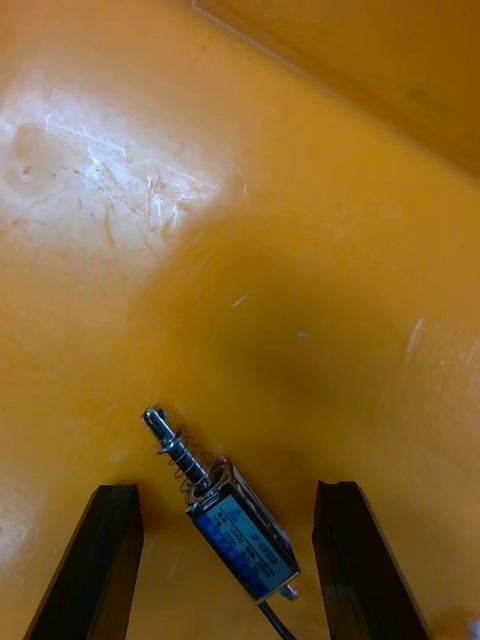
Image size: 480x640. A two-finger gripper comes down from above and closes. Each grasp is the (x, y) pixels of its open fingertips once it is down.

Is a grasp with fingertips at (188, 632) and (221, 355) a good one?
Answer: No

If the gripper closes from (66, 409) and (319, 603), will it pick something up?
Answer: Yes

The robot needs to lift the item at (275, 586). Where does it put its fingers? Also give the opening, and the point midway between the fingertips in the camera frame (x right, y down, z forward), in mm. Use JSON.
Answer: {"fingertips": [[160, 530], [268, 440]], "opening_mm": 37, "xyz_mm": [-4, 46, 103]}

